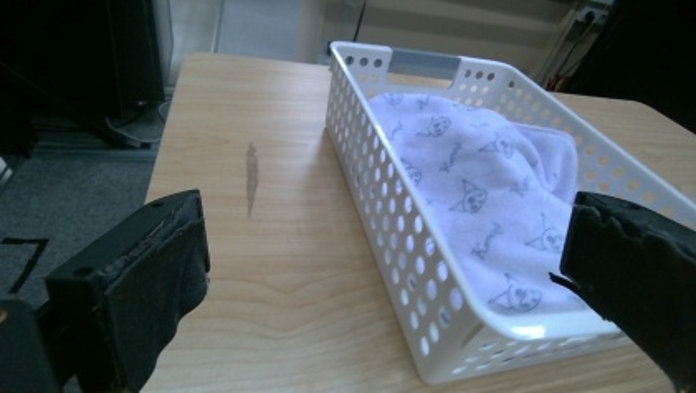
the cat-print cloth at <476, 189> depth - 0.26 metres
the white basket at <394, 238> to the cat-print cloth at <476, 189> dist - 0.08 metres
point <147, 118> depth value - 1.34 metres
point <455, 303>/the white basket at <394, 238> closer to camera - point <455, 303>
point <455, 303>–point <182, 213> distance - 0.13 metres
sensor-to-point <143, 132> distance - 1.27 metres
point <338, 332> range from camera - 0.21 metres
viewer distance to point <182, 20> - 1.65 metres
